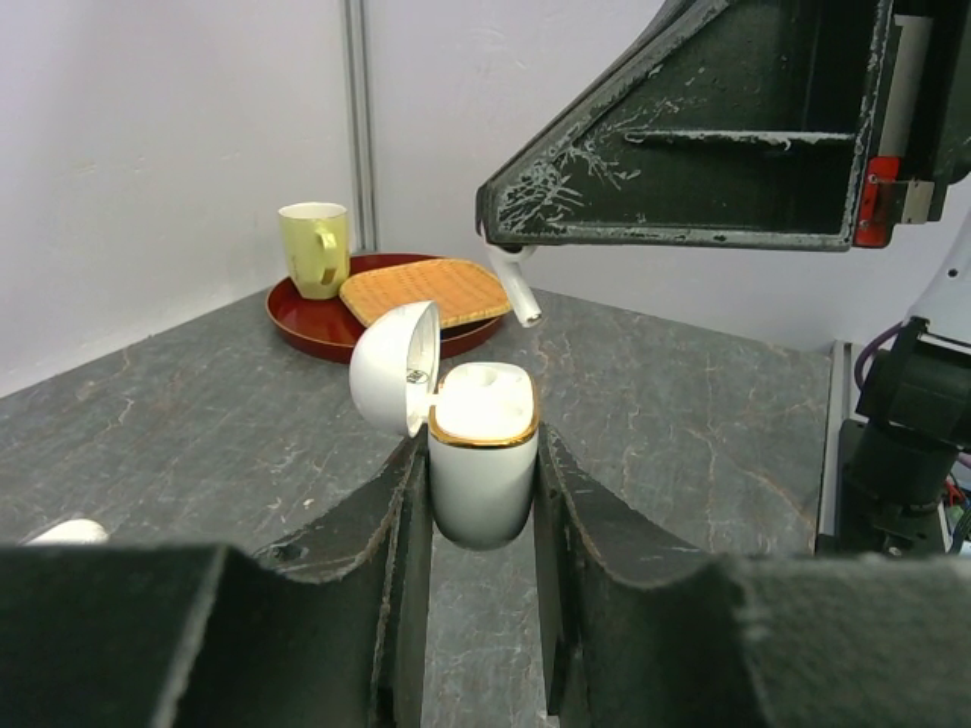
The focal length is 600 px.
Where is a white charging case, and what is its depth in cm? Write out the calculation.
Location: (480, 416)
Endpoints: (390, 313), (527, 515)
Apparent span = sqrt((527 - 390)^2 + (515 - 313)^2) = 244 px
True span: about 5.0 cm
Depth = focal length * true span / apparent span = 600 * 5.0 / 244 = 12.3 cm
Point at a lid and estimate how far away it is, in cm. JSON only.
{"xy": [396, 355], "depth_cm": 11.3}
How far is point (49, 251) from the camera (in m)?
0.600
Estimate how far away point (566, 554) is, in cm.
8.1
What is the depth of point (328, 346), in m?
0.635
